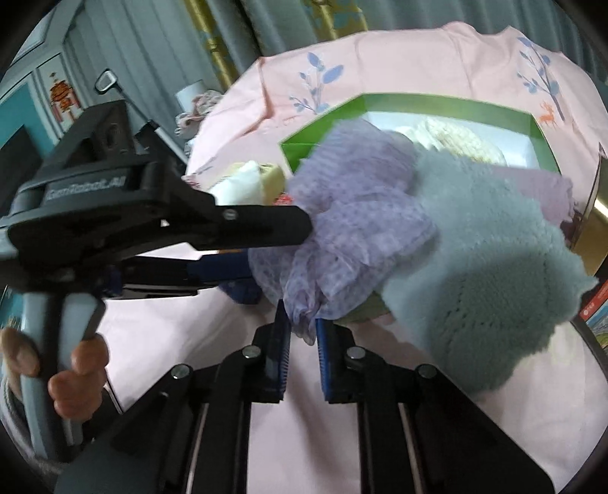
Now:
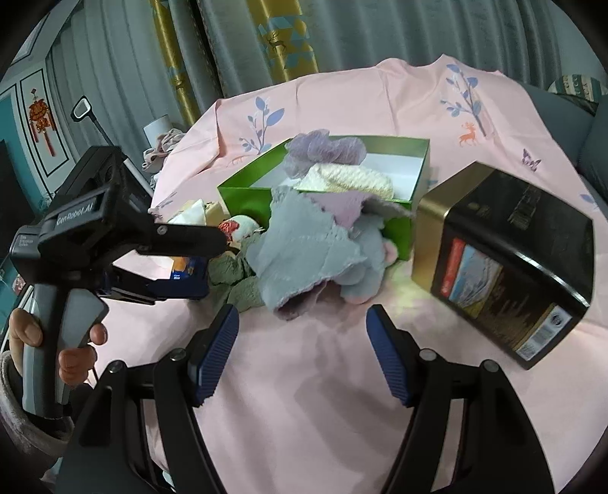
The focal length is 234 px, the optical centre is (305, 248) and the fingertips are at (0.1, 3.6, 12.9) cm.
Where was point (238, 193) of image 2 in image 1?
[306, 151]
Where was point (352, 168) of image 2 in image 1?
[464, 132]
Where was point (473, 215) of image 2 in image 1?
out of view
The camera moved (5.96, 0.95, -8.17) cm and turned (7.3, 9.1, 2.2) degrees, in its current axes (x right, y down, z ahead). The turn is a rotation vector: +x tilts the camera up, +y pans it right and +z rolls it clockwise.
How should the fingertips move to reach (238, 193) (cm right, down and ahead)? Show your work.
Match in image 1: (306, 151)
Lens distortion: too large to triangulate
Depth by eye ≈ 29.5 cm
Right of the camera ≈ -8.8 cm
Down from the camera ≈ -7.4 cm
Offset = (right, down, depth) − fingertips = (-8.8, -7.4, 29.5) − (0.1, 3.6, 12.9) = (-8.9, -11.0, 16.6) cm
Between the fingers? no
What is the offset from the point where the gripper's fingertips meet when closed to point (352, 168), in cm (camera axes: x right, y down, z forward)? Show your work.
Match in image 1: (464, 132)
Lens distortion: too large to triangulate
Depth by eye ≈ 27.8 cm
Right of the camera ≈ 5.9 cm
Down from the camera ≈ -10.0 cm
Offset = (right, down, depth) − fingertips = (5.9, -10.0, 27.8) − (0.1, 3.6, 12.9) = (5.8, -13.6, 14.9) cm
Between the fingers? no
